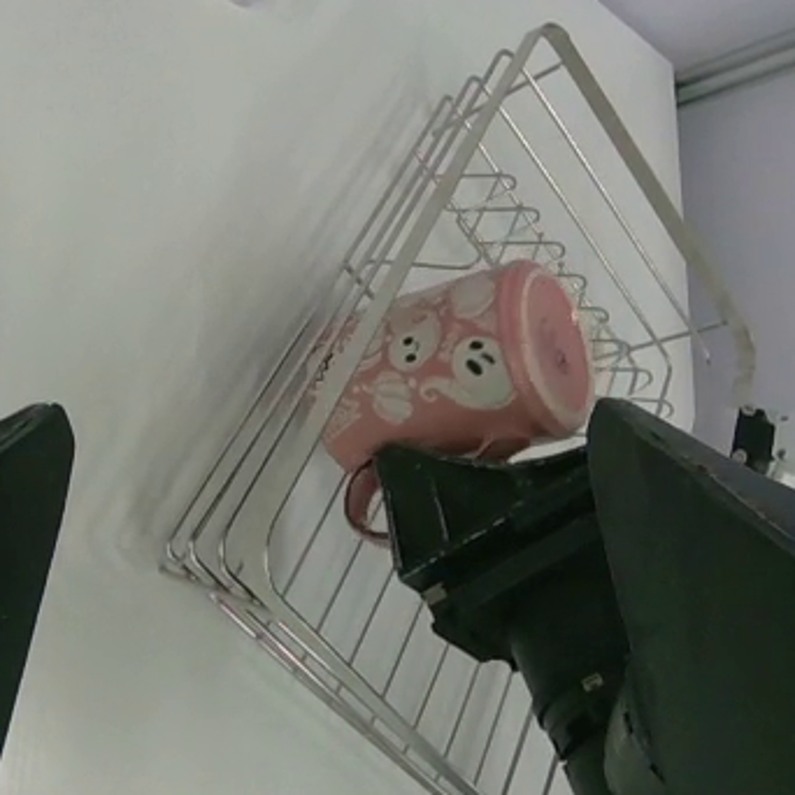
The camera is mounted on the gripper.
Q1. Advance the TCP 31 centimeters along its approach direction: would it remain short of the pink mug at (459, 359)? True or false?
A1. False

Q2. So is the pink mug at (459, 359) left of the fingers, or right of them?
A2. Right

